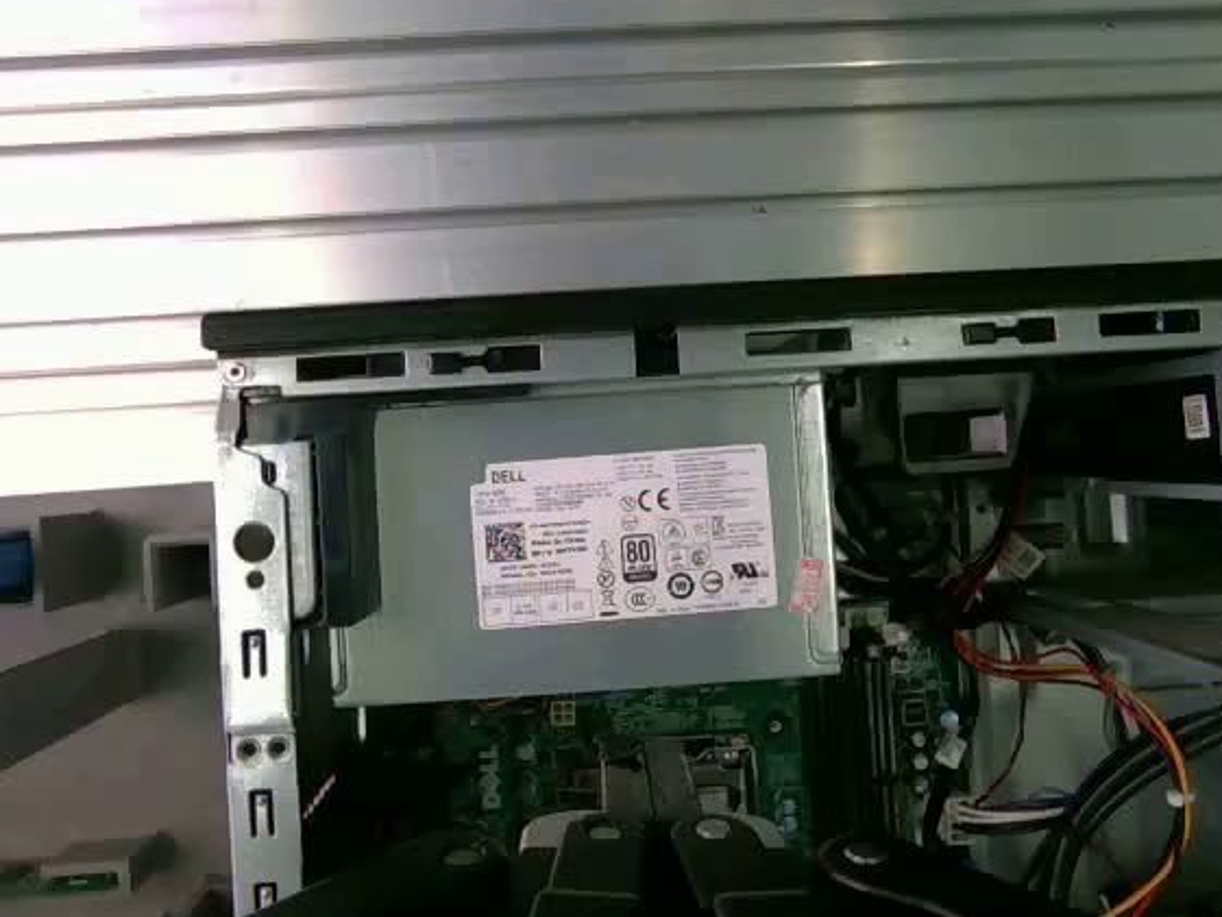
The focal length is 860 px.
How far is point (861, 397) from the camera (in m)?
0.38
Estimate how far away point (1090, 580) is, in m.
0.37
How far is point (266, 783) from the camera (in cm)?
20.4
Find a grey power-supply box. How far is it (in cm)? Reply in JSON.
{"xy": [624, 539], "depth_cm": 22.3}
